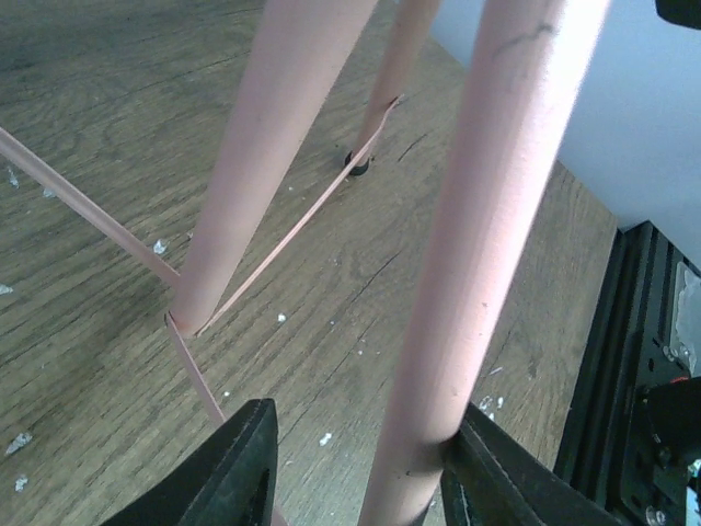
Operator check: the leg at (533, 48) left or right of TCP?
right

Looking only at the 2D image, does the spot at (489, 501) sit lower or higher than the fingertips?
lower

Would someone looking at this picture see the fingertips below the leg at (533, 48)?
yes

